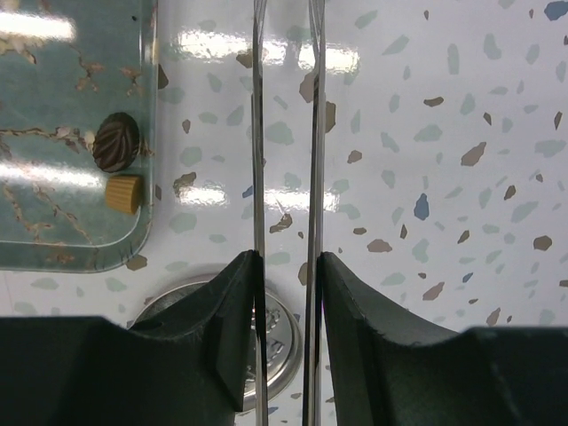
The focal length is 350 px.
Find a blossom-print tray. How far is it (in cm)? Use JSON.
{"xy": [77, 64], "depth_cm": 19.5}
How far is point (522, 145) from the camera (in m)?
0.261
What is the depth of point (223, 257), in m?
0.259
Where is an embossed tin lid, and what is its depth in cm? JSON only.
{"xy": [282, 327], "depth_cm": 28.9}
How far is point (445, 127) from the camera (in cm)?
24.6
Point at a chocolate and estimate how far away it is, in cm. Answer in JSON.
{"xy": [117, 139], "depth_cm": 19.9}
